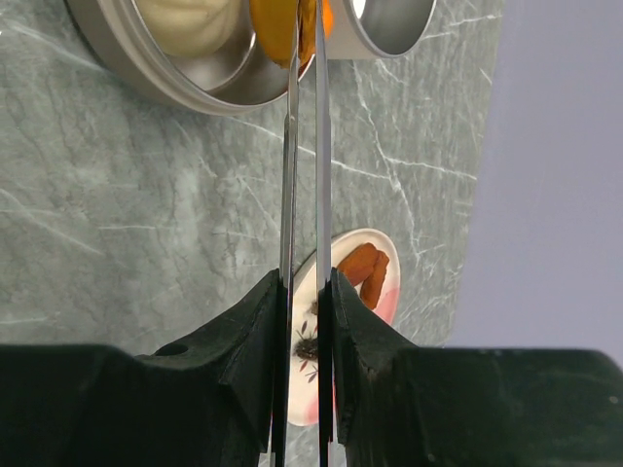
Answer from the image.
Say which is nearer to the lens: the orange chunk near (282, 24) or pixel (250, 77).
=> the orange chunk near (282, 24)
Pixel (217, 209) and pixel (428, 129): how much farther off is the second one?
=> approximately 8.1 inches
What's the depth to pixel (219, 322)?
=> approximately 3.7 inches
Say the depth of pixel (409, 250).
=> approximately 19.7 inches
